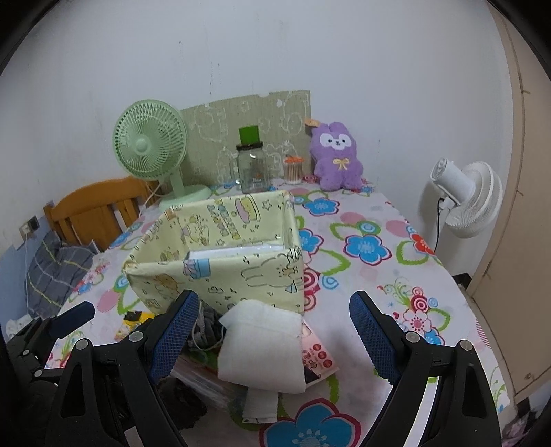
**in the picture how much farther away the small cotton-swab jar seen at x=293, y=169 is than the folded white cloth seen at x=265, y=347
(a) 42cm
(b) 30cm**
a

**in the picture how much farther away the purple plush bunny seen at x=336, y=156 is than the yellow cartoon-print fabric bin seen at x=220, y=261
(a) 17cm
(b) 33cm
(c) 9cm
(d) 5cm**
b

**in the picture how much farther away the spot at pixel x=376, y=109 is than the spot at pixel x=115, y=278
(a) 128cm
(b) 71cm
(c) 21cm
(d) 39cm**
c

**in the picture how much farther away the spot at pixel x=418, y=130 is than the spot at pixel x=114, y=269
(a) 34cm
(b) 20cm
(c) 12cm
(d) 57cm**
b

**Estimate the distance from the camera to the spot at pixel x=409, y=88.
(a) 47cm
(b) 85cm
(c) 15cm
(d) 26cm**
a

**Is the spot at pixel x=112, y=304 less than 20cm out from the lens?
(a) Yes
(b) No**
b

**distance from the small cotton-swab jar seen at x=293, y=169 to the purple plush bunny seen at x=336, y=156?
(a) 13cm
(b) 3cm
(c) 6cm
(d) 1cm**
a

